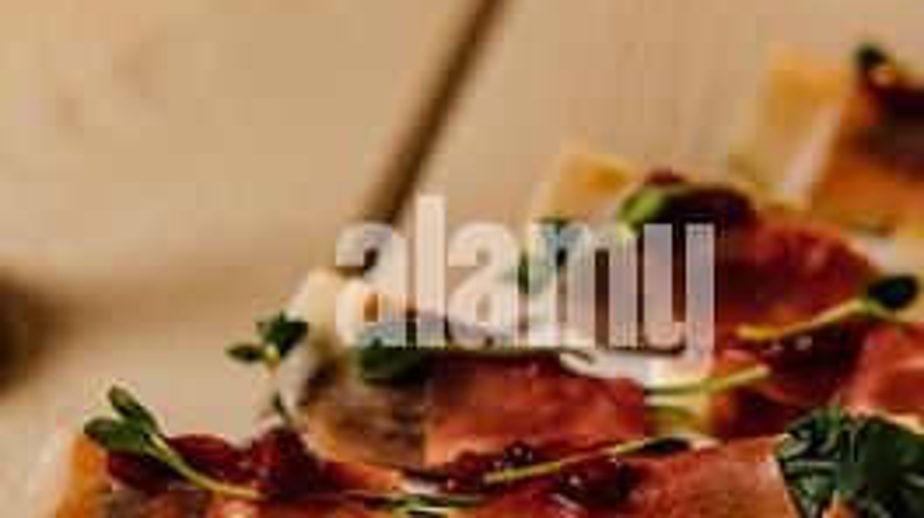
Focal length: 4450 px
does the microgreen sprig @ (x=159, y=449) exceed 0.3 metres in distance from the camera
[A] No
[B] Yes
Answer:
[B]
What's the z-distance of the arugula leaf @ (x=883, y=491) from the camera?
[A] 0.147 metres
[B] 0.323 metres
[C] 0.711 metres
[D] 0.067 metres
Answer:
[C]
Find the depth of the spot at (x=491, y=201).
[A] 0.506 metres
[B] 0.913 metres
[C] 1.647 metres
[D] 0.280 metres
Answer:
[B]
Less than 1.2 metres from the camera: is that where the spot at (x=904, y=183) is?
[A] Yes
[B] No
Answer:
[A]
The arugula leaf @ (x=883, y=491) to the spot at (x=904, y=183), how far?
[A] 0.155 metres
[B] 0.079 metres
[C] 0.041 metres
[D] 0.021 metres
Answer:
[A]
